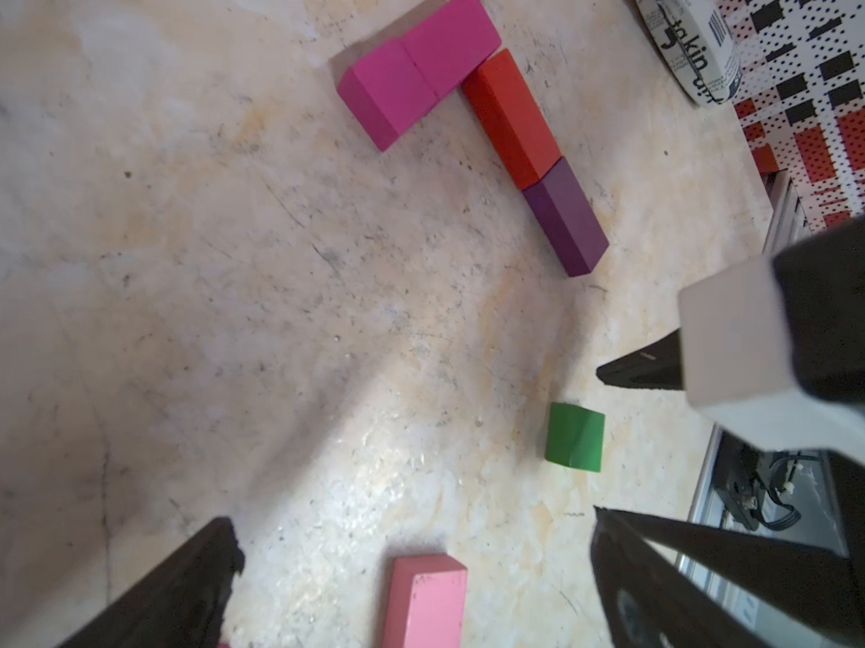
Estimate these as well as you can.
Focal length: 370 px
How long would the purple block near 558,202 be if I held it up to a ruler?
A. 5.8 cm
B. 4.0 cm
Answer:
A. 5.8 cm
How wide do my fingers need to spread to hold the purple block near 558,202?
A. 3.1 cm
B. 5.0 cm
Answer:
A. 3.1 cm
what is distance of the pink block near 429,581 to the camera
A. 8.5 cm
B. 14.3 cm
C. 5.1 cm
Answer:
B. 14.3 cm
